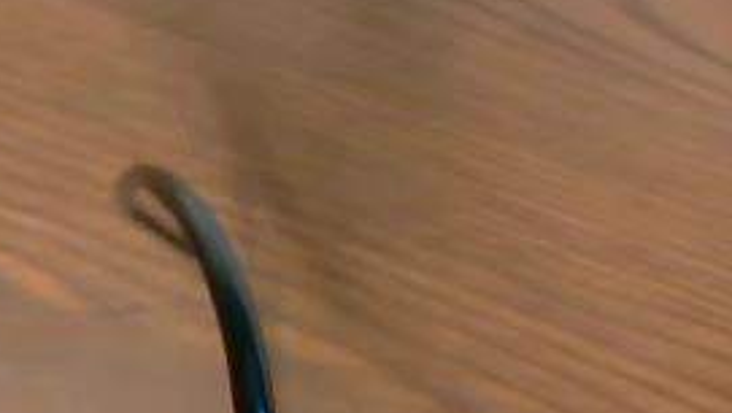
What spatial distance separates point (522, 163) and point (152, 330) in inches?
7.80

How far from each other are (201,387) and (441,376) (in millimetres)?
110

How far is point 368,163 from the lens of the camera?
429 millimetres

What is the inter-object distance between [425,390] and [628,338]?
0.10m

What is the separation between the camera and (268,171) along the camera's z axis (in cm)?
41.6

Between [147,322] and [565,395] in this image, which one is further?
[565,395]

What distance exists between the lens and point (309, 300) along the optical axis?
0.40 meters

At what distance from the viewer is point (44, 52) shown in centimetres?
40.7

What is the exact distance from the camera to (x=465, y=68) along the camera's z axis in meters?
0.45

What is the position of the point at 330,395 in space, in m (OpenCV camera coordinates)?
(-0.017, 0.085, 0.394)

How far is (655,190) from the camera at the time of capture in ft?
1.50

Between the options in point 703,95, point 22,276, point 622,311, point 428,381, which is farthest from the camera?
point 703,95

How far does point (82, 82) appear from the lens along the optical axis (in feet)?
1.34

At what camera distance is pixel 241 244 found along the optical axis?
40.4cm

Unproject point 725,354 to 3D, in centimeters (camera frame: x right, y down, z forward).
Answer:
(17.1, 7.2, 44.3)

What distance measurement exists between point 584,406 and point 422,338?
82mm

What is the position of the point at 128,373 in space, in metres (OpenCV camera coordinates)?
(-0.105, 0.074, 0.377)

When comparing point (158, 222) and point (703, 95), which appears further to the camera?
point (703, 95)

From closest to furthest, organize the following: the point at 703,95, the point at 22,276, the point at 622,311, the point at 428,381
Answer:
the point at 22,276 → the point at 428,381 → the point at 622,311 → the point at 703,95

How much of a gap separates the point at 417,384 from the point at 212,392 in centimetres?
9.3

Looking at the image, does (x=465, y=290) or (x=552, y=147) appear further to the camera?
(x=552, y=147)

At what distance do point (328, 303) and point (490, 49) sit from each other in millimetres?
158

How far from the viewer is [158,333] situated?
0.38 meters
